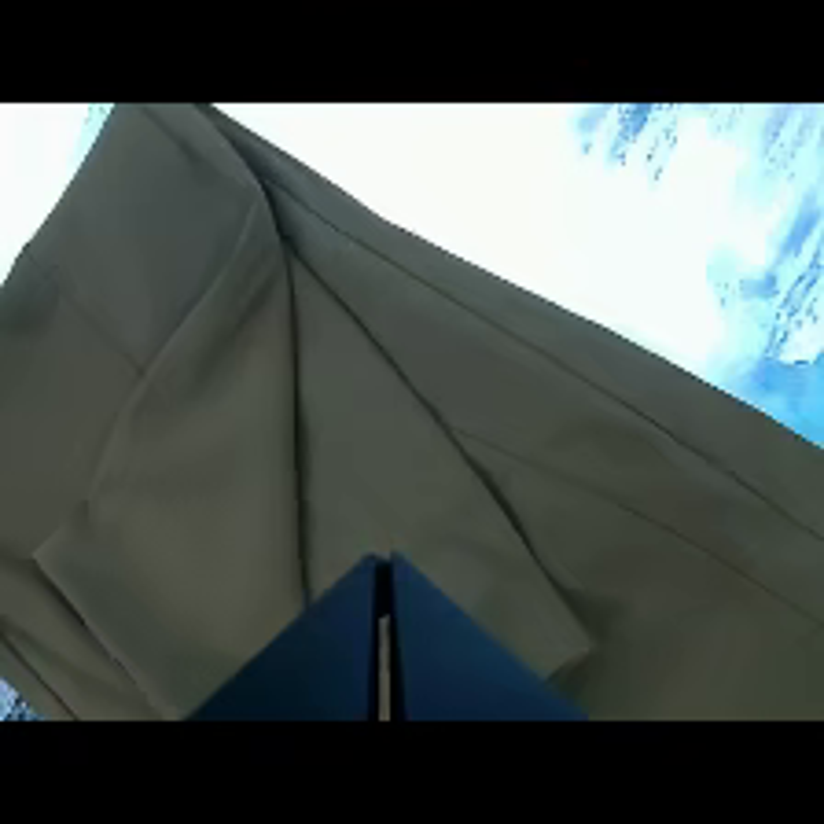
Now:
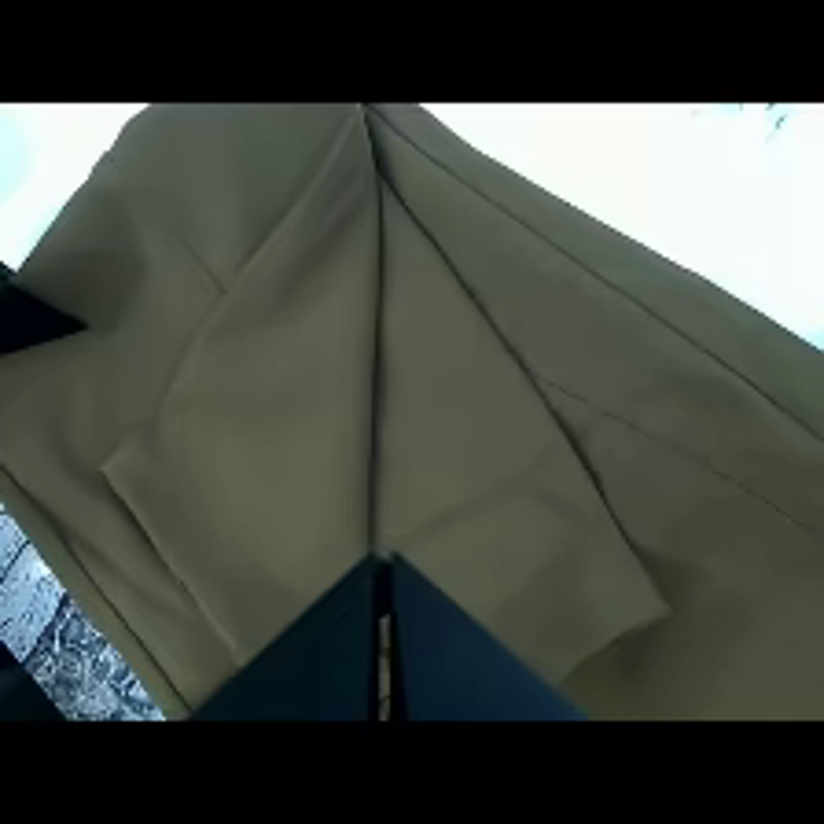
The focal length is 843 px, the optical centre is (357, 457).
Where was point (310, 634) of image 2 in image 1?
on the gripper
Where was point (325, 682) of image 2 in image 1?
on the gripper
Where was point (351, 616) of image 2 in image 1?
on the gripper
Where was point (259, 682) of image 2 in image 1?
on the gripper
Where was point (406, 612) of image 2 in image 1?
on the gripper
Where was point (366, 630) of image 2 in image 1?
on the gripper
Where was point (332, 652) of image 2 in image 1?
on the gripper
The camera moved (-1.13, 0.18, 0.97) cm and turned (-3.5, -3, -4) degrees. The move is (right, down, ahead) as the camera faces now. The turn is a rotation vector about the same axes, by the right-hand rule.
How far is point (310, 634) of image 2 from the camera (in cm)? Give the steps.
Match in image 1: it moves with the camera, so can't triangulate
Depth ~ 14.9 cm
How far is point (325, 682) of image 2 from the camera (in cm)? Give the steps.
Match in image 1: it moves with the camera, so can't triangulate
Depth ~ 13.1 cm
